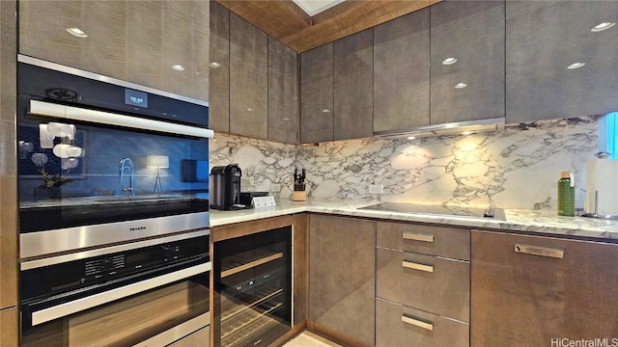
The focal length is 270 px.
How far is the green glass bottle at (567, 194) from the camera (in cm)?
155.8
